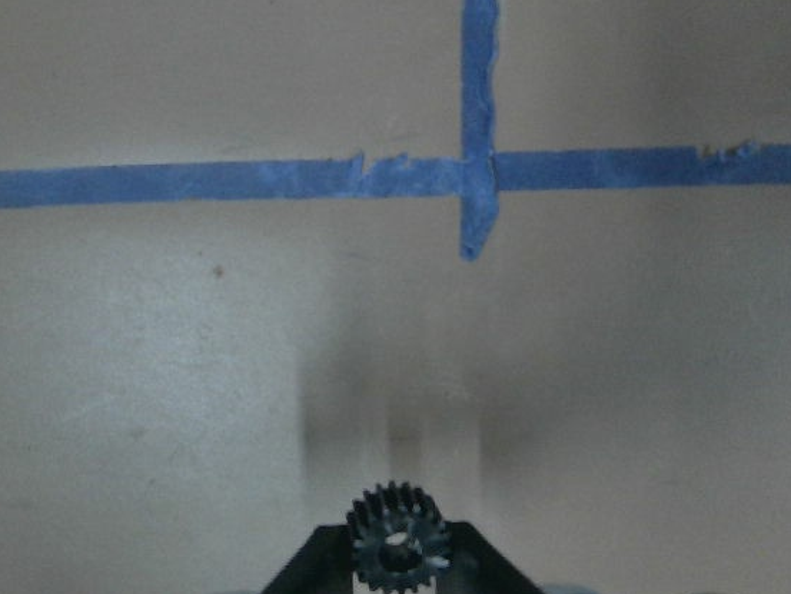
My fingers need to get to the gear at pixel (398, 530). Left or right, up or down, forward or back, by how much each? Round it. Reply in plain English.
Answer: It needs 0 centimetres right, 2 centimetres up and 2 centimetres back.
